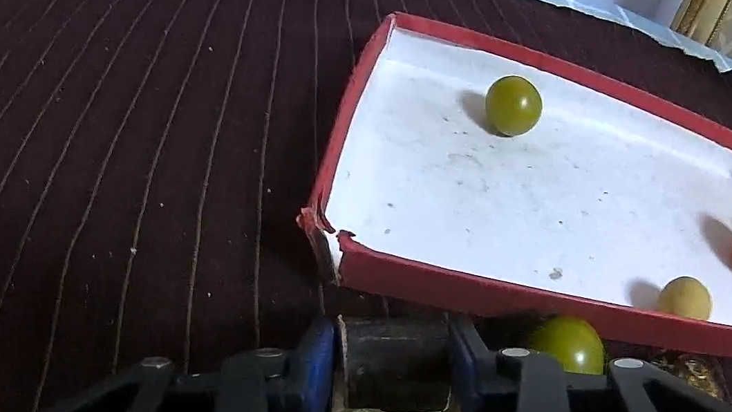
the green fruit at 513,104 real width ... 3.2 centimeters
